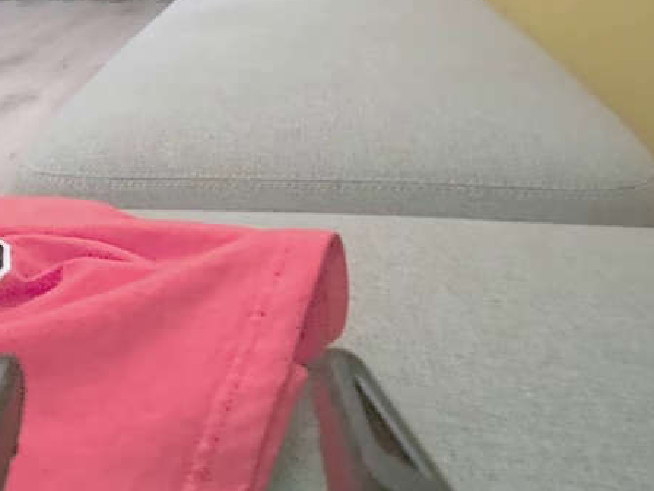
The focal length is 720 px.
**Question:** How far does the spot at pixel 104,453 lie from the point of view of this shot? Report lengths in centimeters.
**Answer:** It's 19.1 cm away.

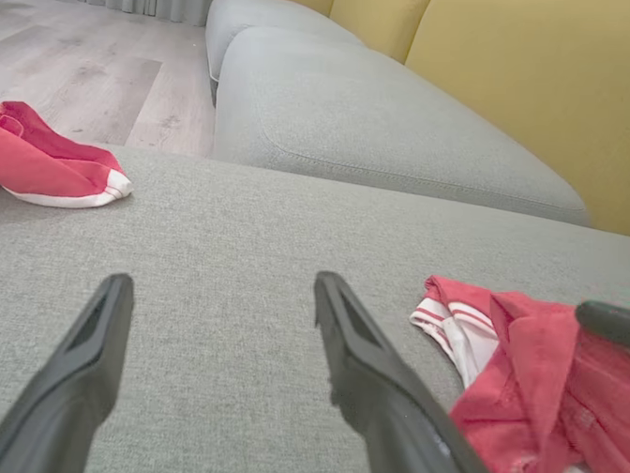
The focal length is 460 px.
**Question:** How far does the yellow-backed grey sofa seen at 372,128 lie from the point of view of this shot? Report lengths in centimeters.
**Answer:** It's 73.8 cm away.

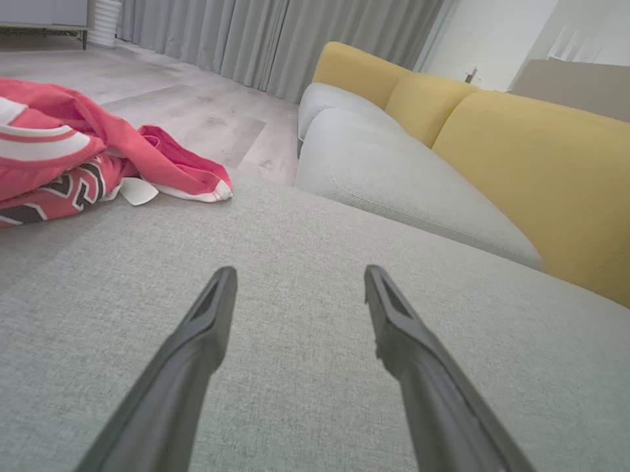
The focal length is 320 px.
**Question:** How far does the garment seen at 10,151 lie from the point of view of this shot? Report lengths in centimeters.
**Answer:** It's 16.5 cm away.

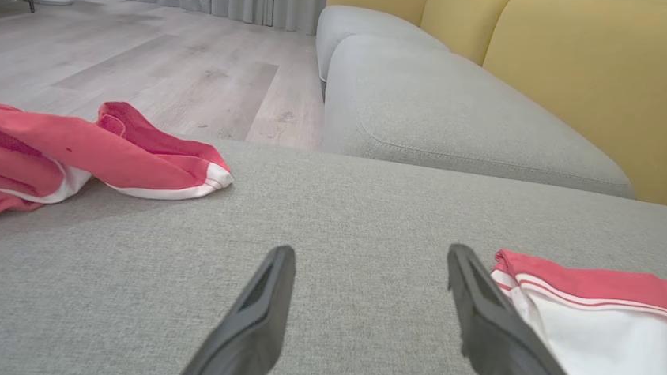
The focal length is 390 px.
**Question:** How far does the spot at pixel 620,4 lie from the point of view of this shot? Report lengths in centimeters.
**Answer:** It's 90.4 cm away.

